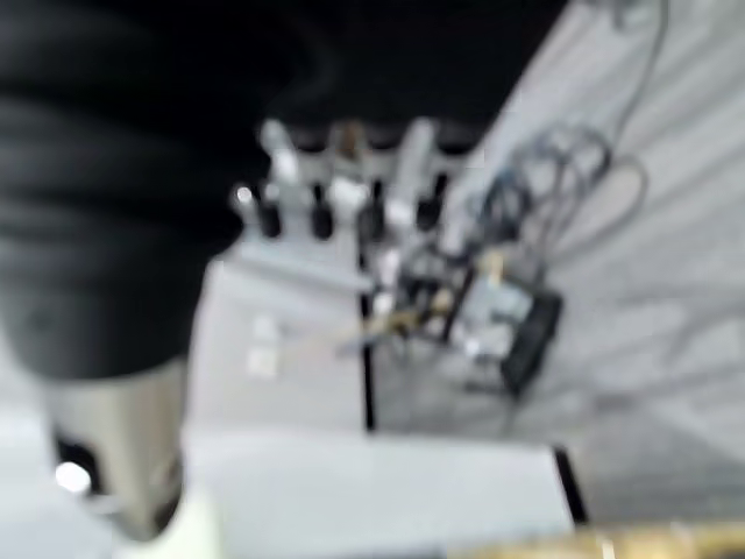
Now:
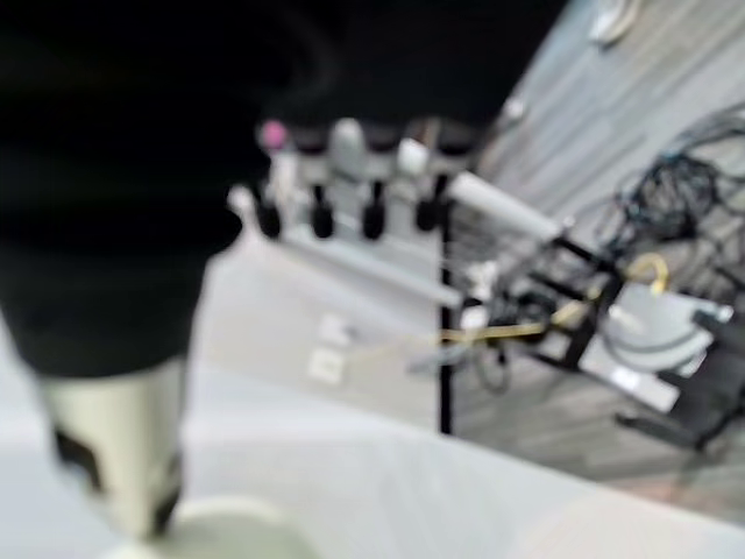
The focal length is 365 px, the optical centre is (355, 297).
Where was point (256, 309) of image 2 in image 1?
hidden
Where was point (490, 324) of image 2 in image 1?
[395, 307]
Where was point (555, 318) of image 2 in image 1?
[435, 303]
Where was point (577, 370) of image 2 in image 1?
[447, 344]
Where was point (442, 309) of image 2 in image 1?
[361, 296]
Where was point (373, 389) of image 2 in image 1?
[304, 375]
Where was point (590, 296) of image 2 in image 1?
[455, 285]
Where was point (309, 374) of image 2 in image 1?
[248, 370]
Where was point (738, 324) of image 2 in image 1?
[534, 307]
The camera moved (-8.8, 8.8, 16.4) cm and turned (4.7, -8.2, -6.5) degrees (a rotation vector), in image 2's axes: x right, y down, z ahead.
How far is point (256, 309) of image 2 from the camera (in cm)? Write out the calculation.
Same point in image 1: hidden, so can't triangulate
Depth by eye: about 110.9 cm
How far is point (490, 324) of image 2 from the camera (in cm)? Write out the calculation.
Same point in image 1: (395, 307)
Lens distortion: small
With the camera's turn undone = (395, 307) rotated by (-4.7, 8.2, 6.5) degrees = (446, 345)
Shift in x = 446 - 490 = -44 px
Pixels from centre = 446 - 355 = 91 px
Depth = (focal length * move right - pixels from centre * move ahead) / shift = (365 * (-8.8) - 91 * 16.4) / (-44) = (-3212 - 1492.4) / (-44) = -4704.4 / (-44) = 106.9 cm
